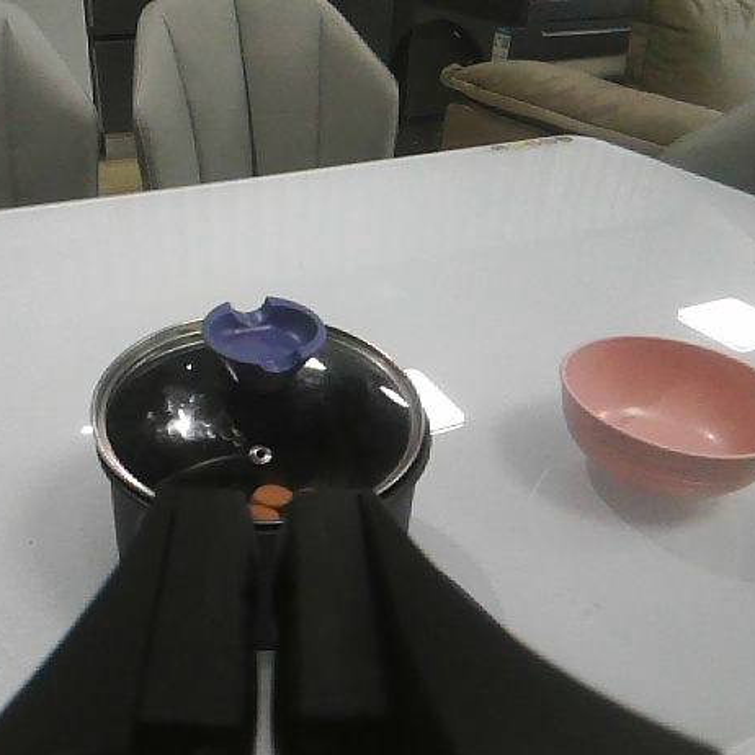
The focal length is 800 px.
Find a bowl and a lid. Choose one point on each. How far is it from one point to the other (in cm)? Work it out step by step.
Bowl: at (679, 417), depth ≈ 53.3 cm
Lid: at (156, 432), depth ≈ 40.2 cm
Difference across the image ≈ 32.8 cm
Depth difference = 53.3 − 40.2 = 13.1 cm
Distance = √(difference across the image² + depth difference²) = √(32.8² + 13.1²) = 35.3 cm
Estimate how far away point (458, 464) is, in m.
0.52
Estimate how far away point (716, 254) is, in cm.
81.3
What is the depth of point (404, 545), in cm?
9.7
